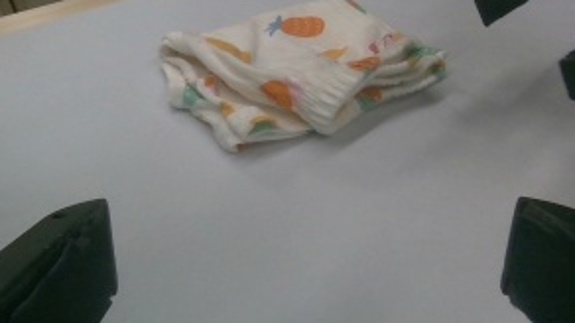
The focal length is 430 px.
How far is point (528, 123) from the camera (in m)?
0.239
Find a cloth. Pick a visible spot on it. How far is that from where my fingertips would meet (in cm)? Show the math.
Where the fingertips would meet: pixel (300, 217), depth: about 11.4 cm
Cloth: pixel (276, 75), depth: about 22.2 cm
Ahead = object depth - fingertip depth = 22.2 - 11.4 = 10.8 cm
Right of the fingertips: about -0.3 cm
Down from the fingertips: about -6.6 cm
Total distance = sqrt(ahead^2 + right^2 + down^2) = sqrt(10.8^2 + (-0.3)^2 + (-6.6)^2) = 12.7 cm
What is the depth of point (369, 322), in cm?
15.4
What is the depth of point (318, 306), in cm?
15.9
